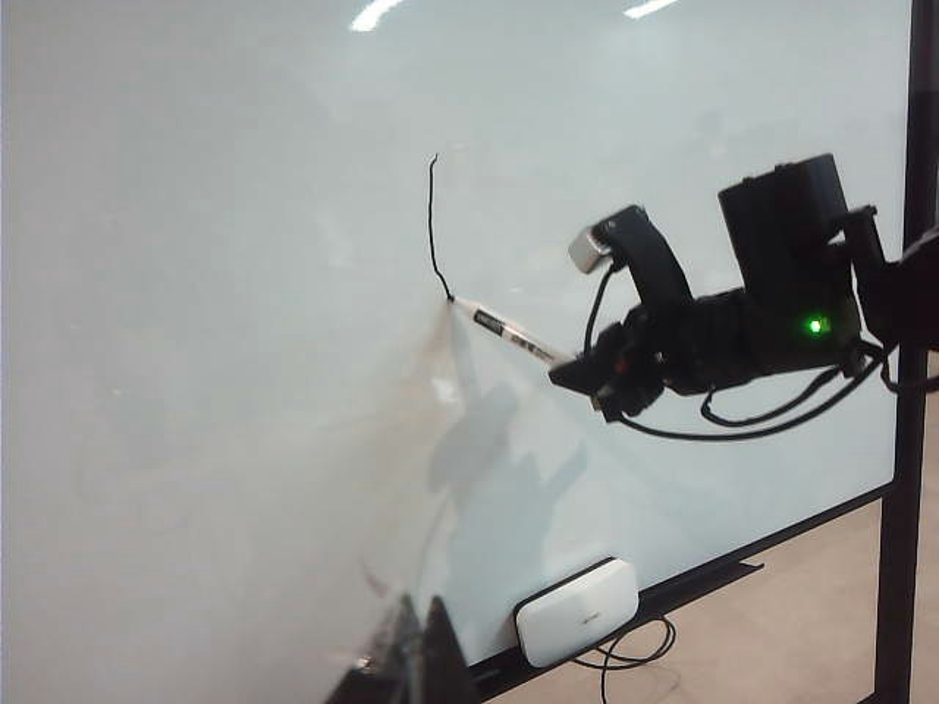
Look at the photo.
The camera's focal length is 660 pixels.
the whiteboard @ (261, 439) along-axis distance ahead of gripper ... 33.8 centimetres
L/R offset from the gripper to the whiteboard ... left by 15.8 centimetres
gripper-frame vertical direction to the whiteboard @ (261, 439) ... down
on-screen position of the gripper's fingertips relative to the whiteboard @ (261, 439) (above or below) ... below
